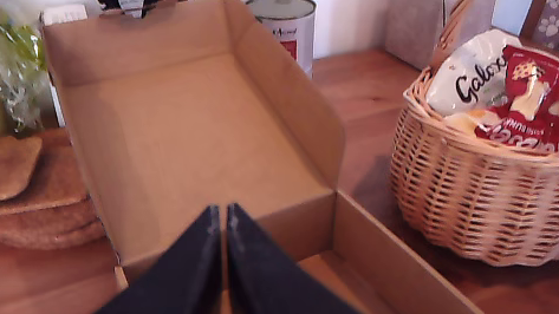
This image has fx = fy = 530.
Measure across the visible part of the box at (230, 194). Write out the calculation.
Physical size ≈ 20.5 cm
Edge pixels: (124, 271), (337, 118)
Apparent size = √((337 - 124)² + (271 - 118)²) = 262 px
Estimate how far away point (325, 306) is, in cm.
8.4
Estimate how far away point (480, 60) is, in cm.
49.3
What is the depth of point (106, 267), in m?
0.51
